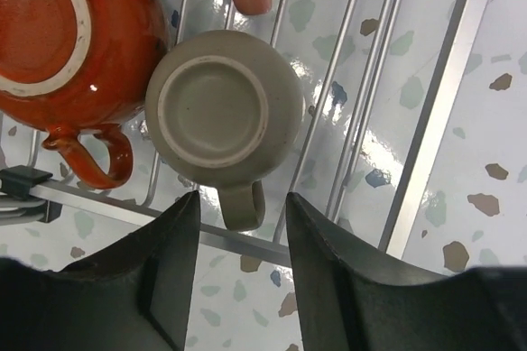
whats the distance gripper tips -> the orange-red mug seen at 35,22 0.101 m
